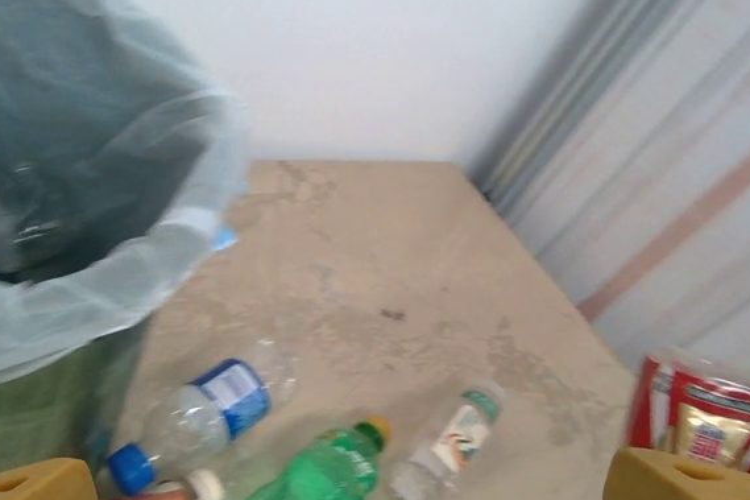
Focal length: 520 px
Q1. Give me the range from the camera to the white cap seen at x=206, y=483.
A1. 0.35 m

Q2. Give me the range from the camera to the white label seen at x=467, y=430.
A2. 0.43 m

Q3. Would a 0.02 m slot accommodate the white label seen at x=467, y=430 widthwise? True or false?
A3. false

